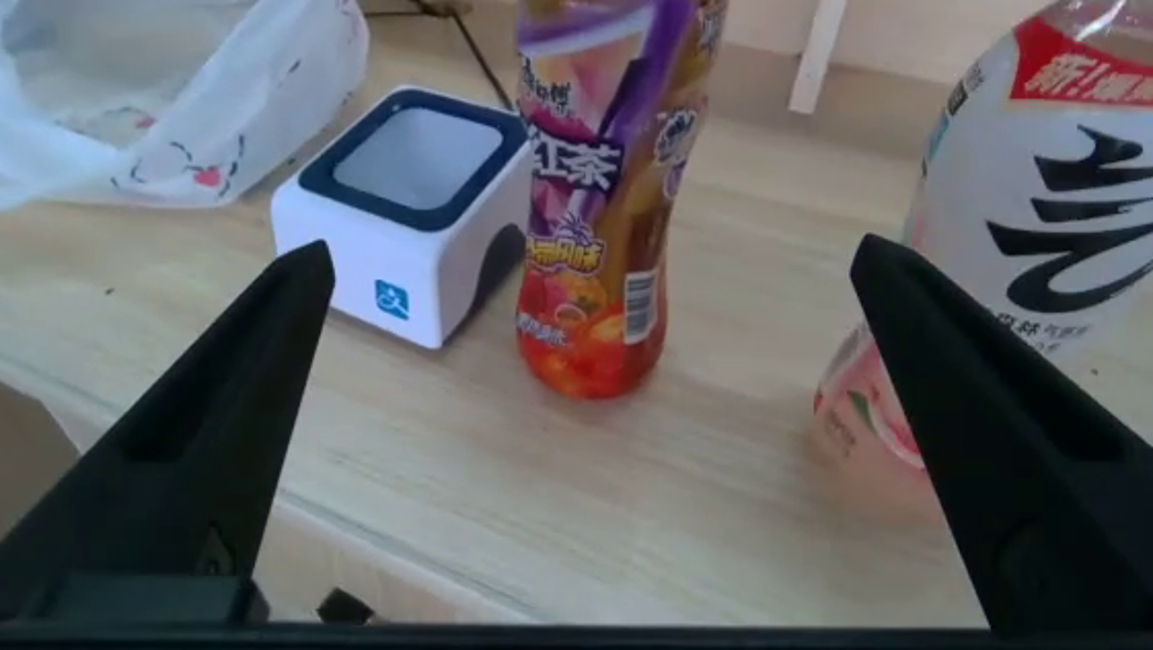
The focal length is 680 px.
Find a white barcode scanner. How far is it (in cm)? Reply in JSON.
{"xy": [407, 221], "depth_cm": 29.9}
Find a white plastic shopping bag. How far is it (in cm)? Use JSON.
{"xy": [120, 42], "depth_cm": 57.1}
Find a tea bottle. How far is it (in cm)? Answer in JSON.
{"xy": [611, 145], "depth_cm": 20.6}
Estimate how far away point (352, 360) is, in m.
0.319
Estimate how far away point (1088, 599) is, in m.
0.069
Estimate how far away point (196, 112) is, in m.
0.370
